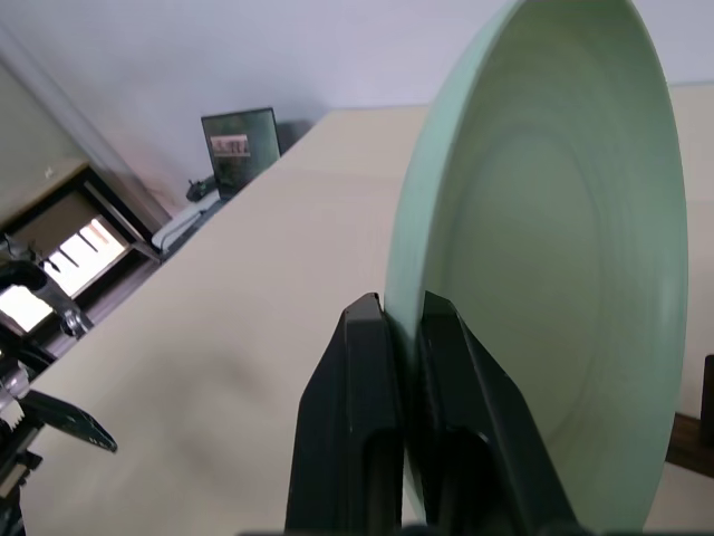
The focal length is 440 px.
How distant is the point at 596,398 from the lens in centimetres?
17.4

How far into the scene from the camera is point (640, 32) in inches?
5.46

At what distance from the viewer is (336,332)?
76 mm

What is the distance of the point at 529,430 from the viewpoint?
63mm

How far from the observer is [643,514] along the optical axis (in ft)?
0.512

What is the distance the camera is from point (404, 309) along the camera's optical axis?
75 mm

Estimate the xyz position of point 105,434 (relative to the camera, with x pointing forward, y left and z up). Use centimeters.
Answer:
(26.5, 14.9, -10.0)

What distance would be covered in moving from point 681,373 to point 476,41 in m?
0.167

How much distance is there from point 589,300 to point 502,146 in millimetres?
86

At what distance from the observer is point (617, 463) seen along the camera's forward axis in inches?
6.38

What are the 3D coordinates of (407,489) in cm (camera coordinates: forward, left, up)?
(7.4, -0.9, -3.7)

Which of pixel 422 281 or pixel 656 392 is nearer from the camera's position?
pixel 422 281

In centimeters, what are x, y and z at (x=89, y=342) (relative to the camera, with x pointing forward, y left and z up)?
(64.0, 38.4, -10.6)

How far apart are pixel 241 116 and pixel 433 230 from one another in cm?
93.8

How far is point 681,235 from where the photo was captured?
0.183 m

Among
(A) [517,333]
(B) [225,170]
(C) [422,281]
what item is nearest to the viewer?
(C) [422,281]

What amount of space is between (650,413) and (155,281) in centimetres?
66.0

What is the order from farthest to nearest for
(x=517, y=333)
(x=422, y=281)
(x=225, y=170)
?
(x=225, y=170) → (x=517, y=333) → (x=422, y=281)

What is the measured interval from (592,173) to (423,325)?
131 millimetres

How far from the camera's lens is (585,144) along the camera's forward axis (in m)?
0.159

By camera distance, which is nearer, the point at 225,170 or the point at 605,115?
the point at 605,115

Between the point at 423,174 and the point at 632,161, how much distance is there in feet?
0.452

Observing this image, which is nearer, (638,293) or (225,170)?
(638,293)
